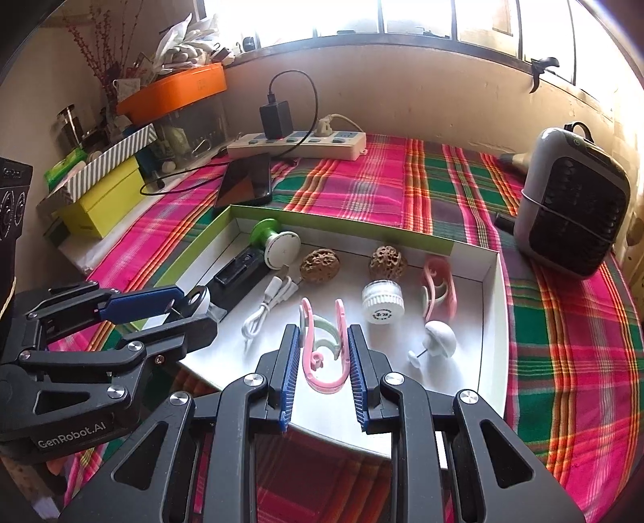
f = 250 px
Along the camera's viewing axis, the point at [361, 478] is 9.8 cm out.
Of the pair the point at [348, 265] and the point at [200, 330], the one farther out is the point at [348, 265].
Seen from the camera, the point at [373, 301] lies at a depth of 14.8 cm.
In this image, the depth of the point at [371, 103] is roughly 40.9 cm.
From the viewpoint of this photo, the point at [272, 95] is 34.8 cm away.
